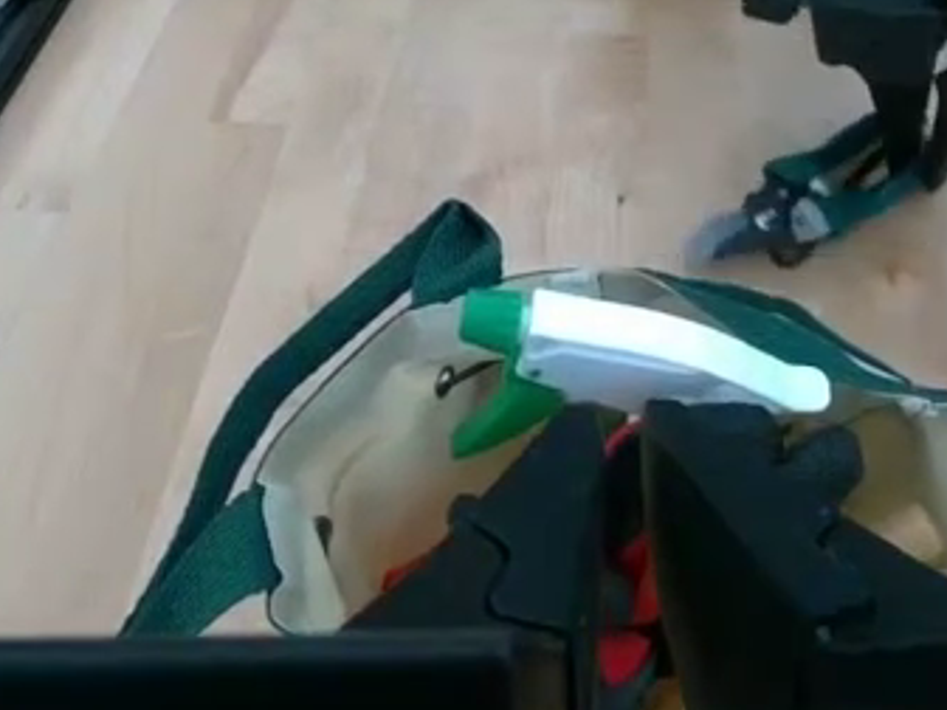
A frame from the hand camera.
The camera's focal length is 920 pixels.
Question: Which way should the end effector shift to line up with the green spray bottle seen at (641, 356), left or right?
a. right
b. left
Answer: a

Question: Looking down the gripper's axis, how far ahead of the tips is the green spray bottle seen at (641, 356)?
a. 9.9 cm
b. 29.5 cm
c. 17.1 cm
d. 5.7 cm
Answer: a

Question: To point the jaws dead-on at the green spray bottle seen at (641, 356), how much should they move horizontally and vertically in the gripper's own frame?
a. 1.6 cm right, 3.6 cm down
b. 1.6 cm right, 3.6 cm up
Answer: a

